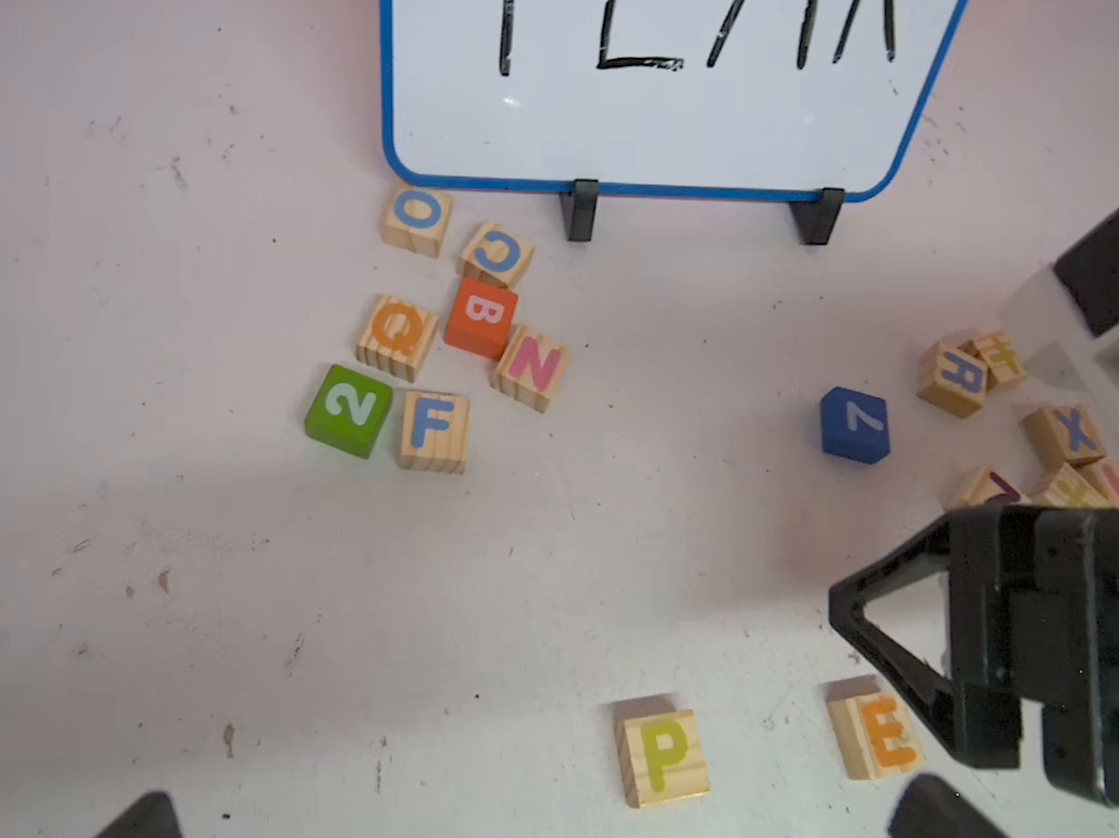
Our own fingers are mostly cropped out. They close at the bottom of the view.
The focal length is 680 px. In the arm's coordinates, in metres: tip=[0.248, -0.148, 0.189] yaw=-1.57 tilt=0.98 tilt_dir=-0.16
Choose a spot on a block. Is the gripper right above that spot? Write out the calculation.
Block: at (665, 772)
Where the gripper would land: (402, 834)
Error right in the picture ≈ 0.097 m
Error up in the picture ≈ 0.019 m
Picture right, in the arm's axes = (cos(yaw), sin(yaw)) = (cos(-1.57), sin(-1.57)) = (0.001, -1.000)
Picture up, in the arm's axes = (-sin(yaw), cos(yaw)) = (1.000, 0.001)
Move = error right × picture right + error up × picture up = 0.097 × (0.001, -1.000) + 0.019 × (1.000, 0.001) = (0.019, -0.097) m
New position = tip + move = (0.248, -0.148) + (0.019, -0.097) = (0.267, -0.245) m
Distance to move = √(0.019² + (-0.097)²) = 0.099 m
Lined up (within 0.02 m)? 0.099 ≥ 0.02, so no
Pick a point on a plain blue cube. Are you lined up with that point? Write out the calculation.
Plain blue cube: at (855, 434)
Where the gripper would land: (402, 834)
Error right in the picture ≈ 0.214 m
Error up in the picture ≈ 0.167 m
Picture right, in the arm's axes = (cos(yaw), sin(yaw)) = (cos(-1.57), sin(-1.57)) = (0.001, -1.000)
Picture up, in the arm's axes = (-sin(yaw), cos(yaw)) = (1.000, 0.001)
Move = error right × picture right + error up × picture up = 0.214 × (0.001, -1.000) + 0.167 × (1.000, 0.001) = (0.167, -0.214) m
New position = tip + move = (0.248, -0.148) + (0.167, -0.214) = (0.415, -0.362) m
Distance to move = √(0.167² + (-0.214)²) = 0.271 m
Lined up (within 0.02 m)? 0.271 ≥ 0.02, so no
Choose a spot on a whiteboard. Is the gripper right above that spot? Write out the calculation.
Whiteboard: at (522, 104)
Where the gripper would land: (402, 834)
Error right in the picture ≈ 0.034 m
Error up in the picture ≈ 0.303 m
Picture right, in the arm's axes = (cos(yaw), sin(yaw)) = (cos(-1.57), sin(-1.57)) = (0.001, -1.000)
Picture up, in the arm's axes = (-sin(yaw), cos(yaw)) = (1.000, 0.001)
Move = error right × picture right + error up × picture up = 0.034 × (0.001, -1.000) + 0.303 × (1.000, 0.001) = (0.303, -0.034) m
New position = tip + move = (0.248, -0.148) + (0.303, -0.034) = (0.551, -0.182) m
Distance to move = √(0.303² + (-0.034)²) = 0.305 m
Lined up (within 0.02 m)? 0.305 ≥ 0.02, so no
